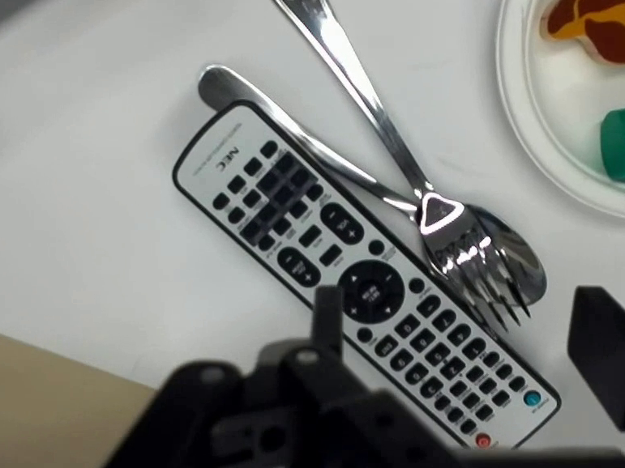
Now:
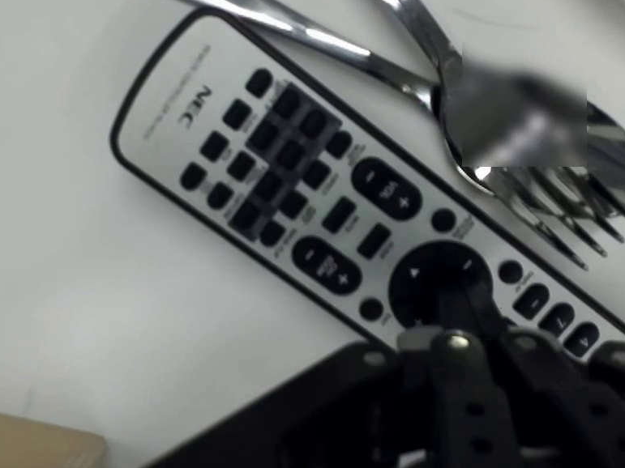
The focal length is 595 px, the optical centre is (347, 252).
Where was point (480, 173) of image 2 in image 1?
[445, 267]
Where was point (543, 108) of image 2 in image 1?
[484, 230]
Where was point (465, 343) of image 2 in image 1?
on the gripper
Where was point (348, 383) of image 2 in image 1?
on the gripper
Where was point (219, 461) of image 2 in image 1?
on the gripper
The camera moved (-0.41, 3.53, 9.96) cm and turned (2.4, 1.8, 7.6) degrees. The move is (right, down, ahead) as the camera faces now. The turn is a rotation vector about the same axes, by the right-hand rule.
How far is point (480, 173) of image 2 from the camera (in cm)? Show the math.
Match in image 1: (445, 267)
Lens distortion: small
Without the rotation = (445, 267) rotated by (-2.4, -1.8, -7.6) degrees = (429, 280)
Shift in y = 280 − 173 = 107 px
Pixels from centre = 280 − 252 = 28 px
Depth = (focal length × move down − pixels from centre × move ahead) / shift = (595 × 3.53 − 28 × 9.96) / 107 = (2100.35 − 278.88) / 107 = 1821.47 / 107 = 17.0 cm
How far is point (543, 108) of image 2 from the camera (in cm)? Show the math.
Match in image 1: (484, 230)
Lens distortion: small
Without the rotation = (484, 230) rotated by (-2.4, -1.8, -7.6) degrees = (462, 238)
Shift in y = 238 − 108 = 130 px
Pixels from centre = 238 − 252 = -14 px
Depth = (focal length × move down − pixels from centre × move ahead) / shift = (595 × 3.53 − (-14) × 9.96) / 130 = (2100.35 − (-139.44)) / 130 = 2239.79 / 130 = 17.2 cm
